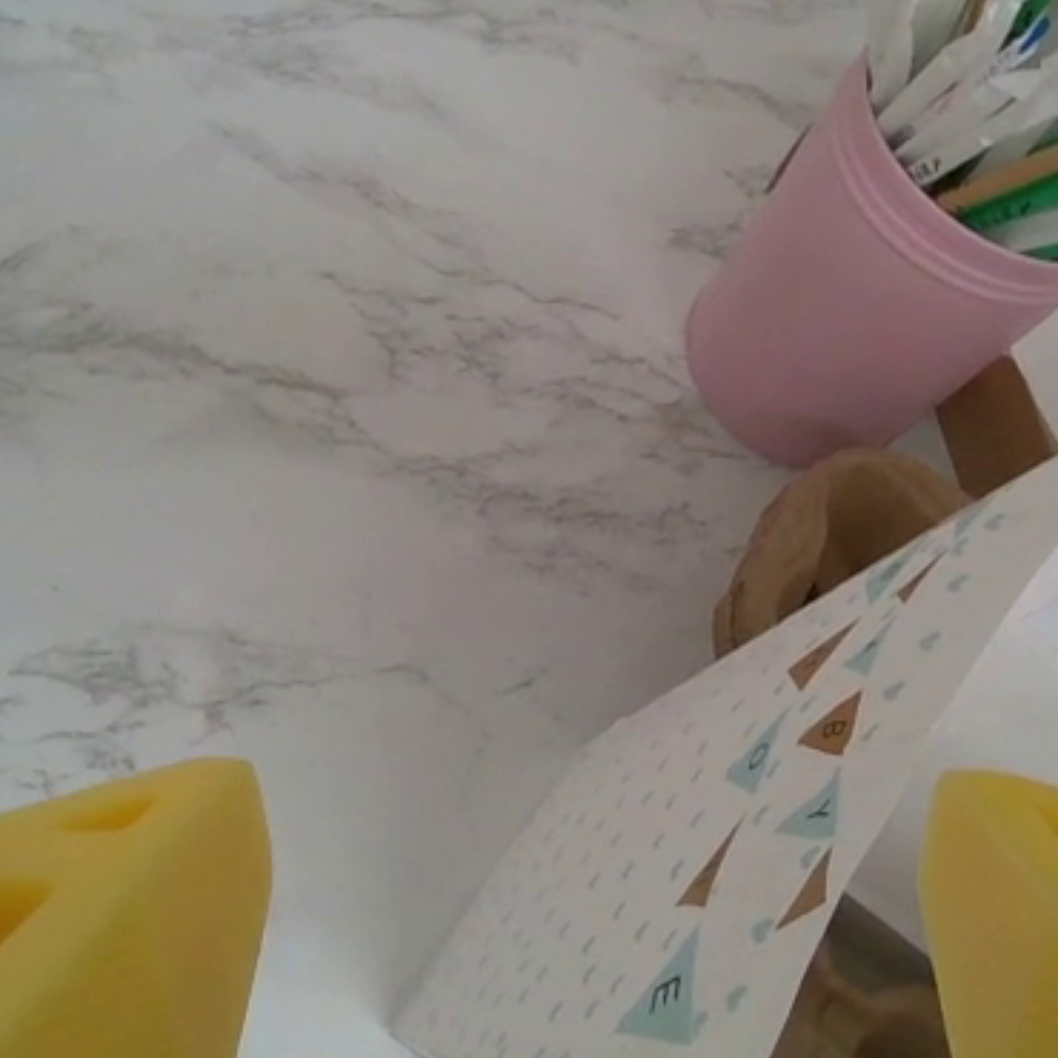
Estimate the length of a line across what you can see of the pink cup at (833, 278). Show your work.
Physical size ≈ 9.6 cm
Endpoints: (756, 216), (960, 382)
Size in the image = √((960 - 756)² + (382 - 216)²) = 263 px
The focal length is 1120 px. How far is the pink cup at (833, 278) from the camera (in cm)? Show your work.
Distance = focal length × physical size / size in the image = 1120 × 9.6 / 263 = 40.9 cm
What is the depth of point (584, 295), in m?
0.475
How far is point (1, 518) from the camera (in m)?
0.373
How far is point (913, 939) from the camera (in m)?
0.343
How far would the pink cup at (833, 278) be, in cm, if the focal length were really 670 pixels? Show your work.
Distance = focal length × physical size / size in the image = 670 × 9.6 / 263 = 24.5 cm
